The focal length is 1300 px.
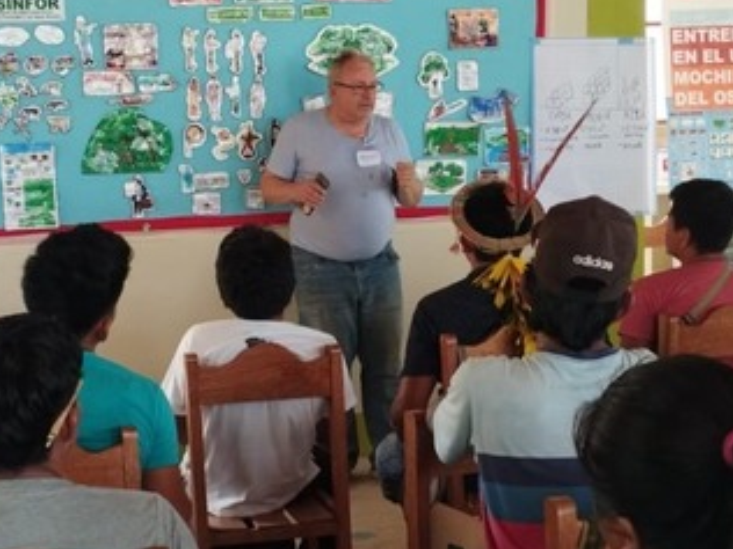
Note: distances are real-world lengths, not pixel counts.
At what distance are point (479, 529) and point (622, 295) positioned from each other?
667 millimetres

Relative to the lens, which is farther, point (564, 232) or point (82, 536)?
point (564, 232)

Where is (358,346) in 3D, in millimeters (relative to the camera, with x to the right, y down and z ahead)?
(-31, 274, 4939)

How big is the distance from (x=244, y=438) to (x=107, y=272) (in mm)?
732

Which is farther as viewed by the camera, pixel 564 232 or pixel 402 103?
pixel 402 103

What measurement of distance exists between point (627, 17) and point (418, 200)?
125cm

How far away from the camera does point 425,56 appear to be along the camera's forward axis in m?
5.11

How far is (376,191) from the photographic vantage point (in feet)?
15.9

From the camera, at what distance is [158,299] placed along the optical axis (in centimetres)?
485

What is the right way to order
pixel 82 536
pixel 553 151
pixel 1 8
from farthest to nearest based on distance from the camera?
pixel 553 151
pixel 1 8
pixel 82 536

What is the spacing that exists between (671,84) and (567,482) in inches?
148

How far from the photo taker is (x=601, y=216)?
85.3 inches

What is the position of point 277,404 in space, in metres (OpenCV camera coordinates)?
(-0.22, 0.32, 3.15)

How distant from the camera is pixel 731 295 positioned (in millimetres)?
3447

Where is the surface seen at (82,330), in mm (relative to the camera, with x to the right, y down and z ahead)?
(-577, 113, 2626)

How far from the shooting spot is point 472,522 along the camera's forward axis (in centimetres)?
259

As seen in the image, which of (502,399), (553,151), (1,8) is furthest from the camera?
(553,151)

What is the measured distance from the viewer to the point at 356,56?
471 cm

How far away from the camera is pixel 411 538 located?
2.34 metres

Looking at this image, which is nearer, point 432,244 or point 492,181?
point 492,181

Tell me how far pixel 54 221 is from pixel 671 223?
2.24 meters

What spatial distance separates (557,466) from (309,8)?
3.19 meters

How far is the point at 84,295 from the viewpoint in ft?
8.45
